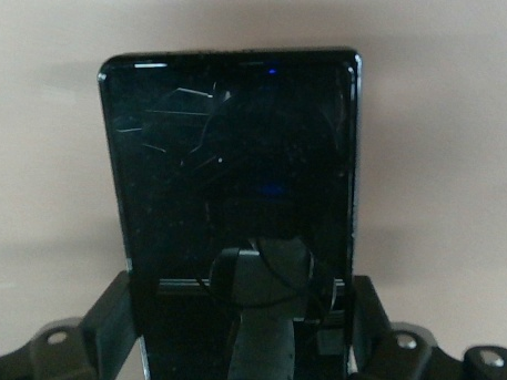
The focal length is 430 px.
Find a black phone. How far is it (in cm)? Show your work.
Location: (233, 144)
Edges: (121, 223), (354, 223)
Size in the image = 354 - 121 = 233 px
Real size ~ 6.7 cm
Distance = focal length * real size / size in the image = 430 * 6.7 / 233 = 12.4 cm
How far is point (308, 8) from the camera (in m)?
0.145
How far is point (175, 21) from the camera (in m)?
0.147
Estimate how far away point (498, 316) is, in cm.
18.6
